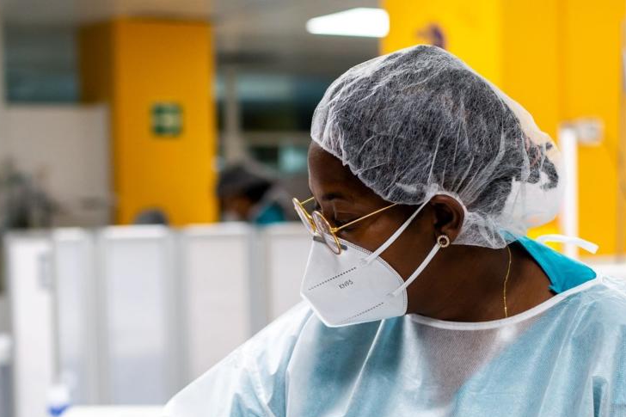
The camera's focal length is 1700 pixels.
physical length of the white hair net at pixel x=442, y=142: 0.26 metres
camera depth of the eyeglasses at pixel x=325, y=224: 1.77 metres
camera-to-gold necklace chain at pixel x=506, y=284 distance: 1.75 metres
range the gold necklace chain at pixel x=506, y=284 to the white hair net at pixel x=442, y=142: 0.17 metres
